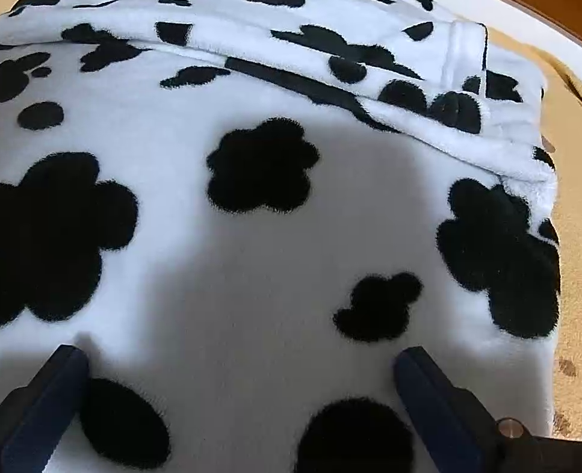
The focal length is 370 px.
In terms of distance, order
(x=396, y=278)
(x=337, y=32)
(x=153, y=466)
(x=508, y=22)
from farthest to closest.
(x=508, y=22), (x=337, y=32), (x=396, y=278), (x=153, y=466)

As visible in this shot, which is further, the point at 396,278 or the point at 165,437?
the point at 396,278

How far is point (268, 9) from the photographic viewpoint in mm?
207

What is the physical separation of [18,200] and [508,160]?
0.734 ft

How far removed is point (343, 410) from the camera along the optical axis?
9.8 cm

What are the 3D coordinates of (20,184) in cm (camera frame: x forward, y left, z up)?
(12.9, 11.6, 2.3)

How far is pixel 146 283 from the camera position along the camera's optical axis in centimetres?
11.3

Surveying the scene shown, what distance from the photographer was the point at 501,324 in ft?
0.40

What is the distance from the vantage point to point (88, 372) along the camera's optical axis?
0.304ft

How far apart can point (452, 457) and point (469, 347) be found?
0.05 meters

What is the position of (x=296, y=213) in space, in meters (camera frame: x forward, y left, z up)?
(0.138, -0.002, 0.009)

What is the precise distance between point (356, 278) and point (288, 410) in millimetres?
50

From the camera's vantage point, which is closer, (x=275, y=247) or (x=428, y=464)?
(x=428, y=464)

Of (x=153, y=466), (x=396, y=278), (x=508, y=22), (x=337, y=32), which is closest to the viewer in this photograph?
(x=153, y=466)

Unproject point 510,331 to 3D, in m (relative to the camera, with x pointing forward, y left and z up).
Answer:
(0.119, -0.084, -0.035)

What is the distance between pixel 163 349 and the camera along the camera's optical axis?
10.1cm

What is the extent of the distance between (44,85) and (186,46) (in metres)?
0.09

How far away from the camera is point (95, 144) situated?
0.15 metres

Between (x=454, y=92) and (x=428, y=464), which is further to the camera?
(x=454, y=92)

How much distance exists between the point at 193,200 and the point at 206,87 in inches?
3.10

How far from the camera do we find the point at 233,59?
189 millimetres

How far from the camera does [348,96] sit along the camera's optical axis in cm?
17.7

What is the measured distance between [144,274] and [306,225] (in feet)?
0.20
